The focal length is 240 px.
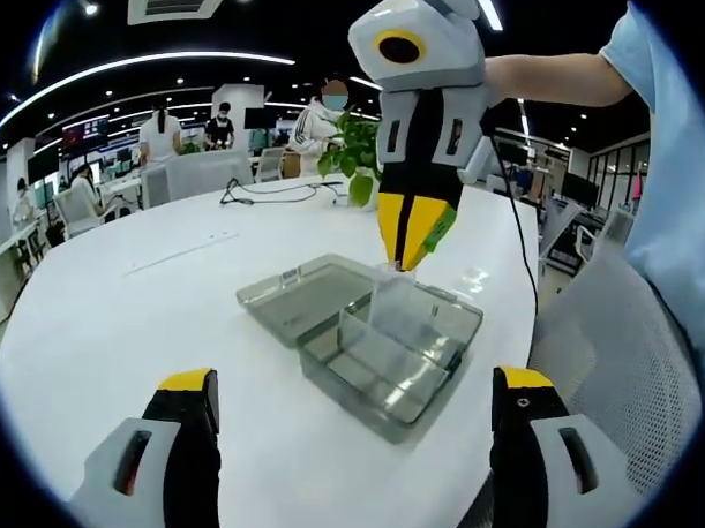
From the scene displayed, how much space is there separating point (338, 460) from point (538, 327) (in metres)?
0.333

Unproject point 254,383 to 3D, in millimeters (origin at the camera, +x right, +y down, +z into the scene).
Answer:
(-90, 110, 191)

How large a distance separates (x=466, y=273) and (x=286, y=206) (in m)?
0.539

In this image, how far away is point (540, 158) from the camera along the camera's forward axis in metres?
3.822

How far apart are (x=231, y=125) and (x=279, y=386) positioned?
165.03 inches

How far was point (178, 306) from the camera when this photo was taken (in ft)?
0.881

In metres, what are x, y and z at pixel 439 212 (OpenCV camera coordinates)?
(0.048, -0.028, 0.126)

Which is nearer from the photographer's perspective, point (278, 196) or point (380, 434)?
point (380, 434)

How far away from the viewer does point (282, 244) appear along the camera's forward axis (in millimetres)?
463

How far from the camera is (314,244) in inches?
18.48

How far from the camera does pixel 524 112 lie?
3.522m

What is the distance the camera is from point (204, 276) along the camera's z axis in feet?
1.118

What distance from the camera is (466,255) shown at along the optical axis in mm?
480

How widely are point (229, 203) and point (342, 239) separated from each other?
0.491m

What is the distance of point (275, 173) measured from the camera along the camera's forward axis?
9.110ft

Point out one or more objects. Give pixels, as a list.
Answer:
- box [366,396]

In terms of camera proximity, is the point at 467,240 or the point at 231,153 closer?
the point at 467,240

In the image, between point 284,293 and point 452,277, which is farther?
point 452,277
